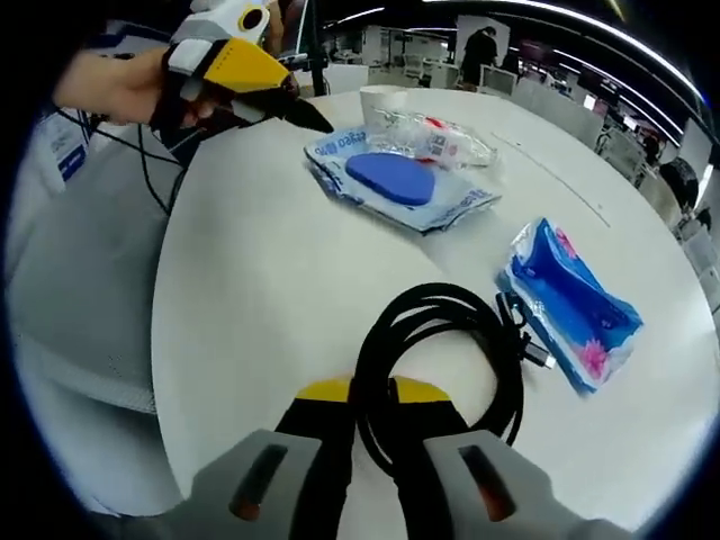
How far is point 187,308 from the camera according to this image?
152 mm

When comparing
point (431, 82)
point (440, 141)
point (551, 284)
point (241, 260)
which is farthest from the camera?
point (431, 82)

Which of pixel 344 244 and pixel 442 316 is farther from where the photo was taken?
pixel 344 244

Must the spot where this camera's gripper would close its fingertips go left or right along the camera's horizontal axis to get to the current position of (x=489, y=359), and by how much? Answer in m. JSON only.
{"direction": "right", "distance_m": 0.064}

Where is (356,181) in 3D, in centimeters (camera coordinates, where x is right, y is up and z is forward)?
(-1.5, 9.6, 23.5)

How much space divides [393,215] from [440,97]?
66.1 cm

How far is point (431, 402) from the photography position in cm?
8.2

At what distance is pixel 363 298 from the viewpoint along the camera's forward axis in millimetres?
159

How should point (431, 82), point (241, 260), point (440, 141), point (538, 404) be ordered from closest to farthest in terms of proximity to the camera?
point (538, 404) < point (241, 260) < point (440, 141) < point (431, 82)

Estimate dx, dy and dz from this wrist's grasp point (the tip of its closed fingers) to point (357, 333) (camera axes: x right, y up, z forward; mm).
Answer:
(-20, 18, 17)

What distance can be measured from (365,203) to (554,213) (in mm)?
233

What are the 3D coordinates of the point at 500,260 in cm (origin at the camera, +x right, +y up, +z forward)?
(10.8, 1.1, 17.8)

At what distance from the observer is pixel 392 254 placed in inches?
7.14

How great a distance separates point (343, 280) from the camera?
168 mm

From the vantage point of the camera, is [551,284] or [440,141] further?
[440,141]

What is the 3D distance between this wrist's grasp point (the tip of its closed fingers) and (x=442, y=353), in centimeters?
3.4

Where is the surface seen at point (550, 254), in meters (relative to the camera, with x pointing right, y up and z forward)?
(0.144, 0.015, 0.150)

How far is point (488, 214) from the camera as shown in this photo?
0.213m

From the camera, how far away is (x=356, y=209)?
214 millimetres

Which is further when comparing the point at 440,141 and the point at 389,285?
the point at 440,141

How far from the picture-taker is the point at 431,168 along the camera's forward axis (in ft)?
0.827

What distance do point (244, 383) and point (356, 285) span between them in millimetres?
101

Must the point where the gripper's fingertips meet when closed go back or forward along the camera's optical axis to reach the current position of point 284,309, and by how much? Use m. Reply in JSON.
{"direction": "forward", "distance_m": 0.026}

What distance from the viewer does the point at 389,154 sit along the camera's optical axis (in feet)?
0.855

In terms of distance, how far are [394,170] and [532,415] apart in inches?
10.00

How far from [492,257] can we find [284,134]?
0.394m

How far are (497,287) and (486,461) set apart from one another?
14.0 cm
